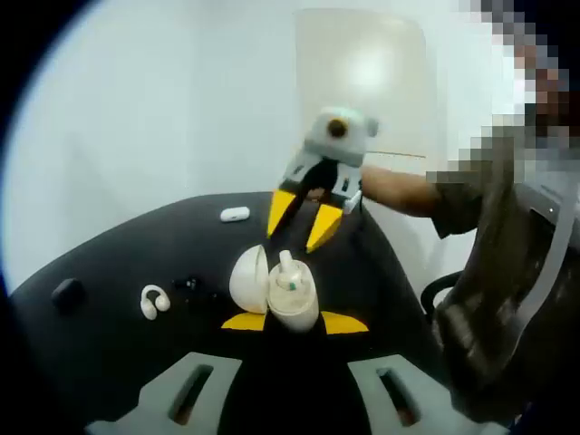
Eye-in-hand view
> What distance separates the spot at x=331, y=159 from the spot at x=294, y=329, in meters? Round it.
About 0.20 m
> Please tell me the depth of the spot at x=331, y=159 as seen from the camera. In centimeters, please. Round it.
About 23 cm
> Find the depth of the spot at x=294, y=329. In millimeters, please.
About 92 mm
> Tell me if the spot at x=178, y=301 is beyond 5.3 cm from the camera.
Yes
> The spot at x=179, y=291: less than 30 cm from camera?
Yes
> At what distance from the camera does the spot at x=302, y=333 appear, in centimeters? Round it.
About 9 cm
